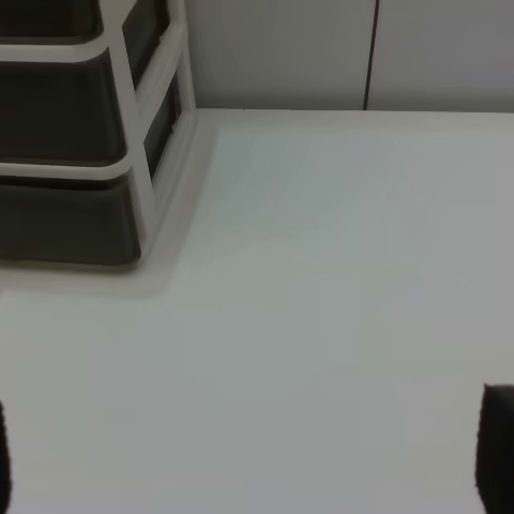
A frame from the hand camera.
> How far in front of the tool tip does the bottom drawer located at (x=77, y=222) sit along the tool axis, ignoring sideways offset?
roughly 0.347 metres
> left or right to line up w/ the bottom drawer?
left
